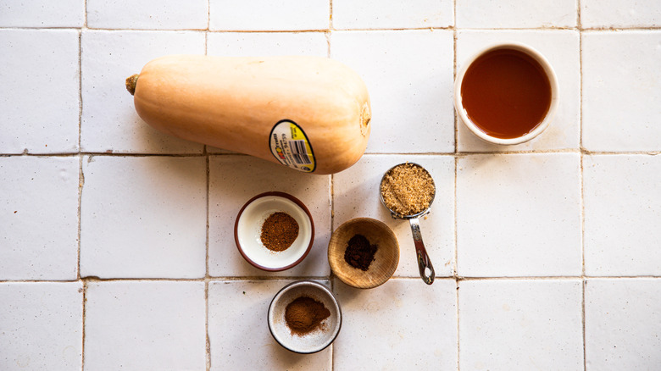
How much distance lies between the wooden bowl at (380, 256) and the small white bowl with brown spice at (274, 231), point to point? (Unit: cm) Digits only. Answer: 11.8
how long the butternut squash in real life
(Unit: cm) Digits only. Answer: 23.5
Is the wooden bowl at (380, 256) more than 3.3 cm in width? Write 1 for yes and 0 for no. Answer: 1
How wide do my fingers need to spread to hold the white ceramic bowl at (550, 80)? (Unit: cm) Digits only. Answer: 10.7
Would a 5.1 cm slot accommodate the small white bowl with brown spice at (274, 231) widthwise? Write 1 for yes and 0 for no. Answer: 0
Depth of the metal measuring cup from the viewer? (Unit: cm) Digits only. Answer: 56.7
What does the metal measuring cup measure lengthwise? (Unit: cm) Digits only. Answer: 12.7
